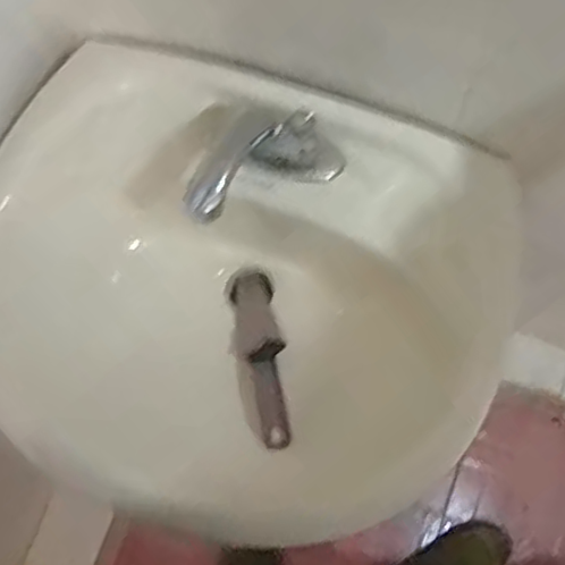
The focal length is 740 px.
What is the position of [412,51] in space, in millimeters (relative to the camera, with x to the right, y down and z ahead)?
(104, -185, 587)

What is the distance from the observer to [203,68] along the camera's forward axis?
65.3 centimetres

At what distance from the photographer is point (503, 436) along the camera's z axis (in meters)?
1.30

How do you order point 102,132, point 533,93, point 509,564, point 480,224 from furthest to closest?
point 509,564
point 102,132
point 480,224
point 533,93

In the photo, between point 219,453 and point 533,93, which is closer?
point 533,93

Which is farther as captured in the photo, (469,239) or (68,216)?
(68,216)

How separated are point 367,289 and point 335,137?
0.15 meters

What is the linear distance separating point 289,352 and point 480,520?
2.462ft

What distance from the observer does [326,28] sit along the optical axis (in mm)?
604

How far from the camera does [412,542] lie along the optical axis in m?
1.31

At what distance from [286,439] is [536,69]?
0.37 m

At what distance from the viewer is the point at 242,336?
73.8cm

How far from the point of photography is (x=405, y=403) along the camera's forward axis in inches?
24.58

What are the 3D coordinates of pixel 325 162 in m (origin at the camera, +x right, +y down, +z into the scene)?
(0.037, -0.103, 0.637)

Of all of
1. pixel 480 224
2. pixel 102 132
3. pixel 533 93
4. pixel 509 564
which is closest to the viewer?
pixel 533 93

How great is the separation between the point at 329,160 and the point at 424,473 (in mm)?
277

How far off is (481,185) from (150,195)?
302 millimetres

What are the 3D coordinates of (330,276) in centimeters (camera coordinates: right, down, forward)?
(4.8, -0.6, 72.9)

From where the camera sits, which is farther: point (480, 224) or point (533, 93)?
point (480, 224)

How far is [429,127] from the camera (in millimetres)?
629

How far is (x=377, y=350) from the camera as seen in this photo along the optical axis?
669 mm

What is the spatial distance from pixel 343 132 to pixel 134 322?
0.28 metres

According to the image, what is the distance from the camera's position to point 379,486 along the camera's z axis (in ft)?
2.01
